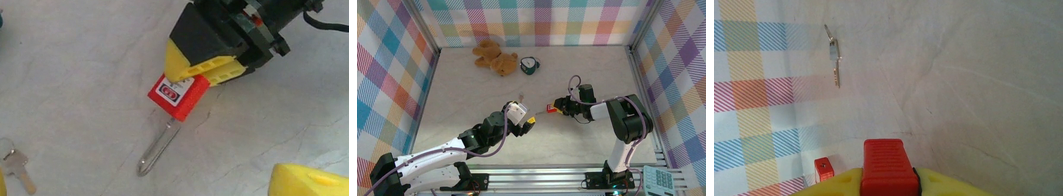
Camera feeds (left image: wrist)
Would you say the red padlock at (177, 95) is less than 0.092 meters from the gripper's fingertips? No.
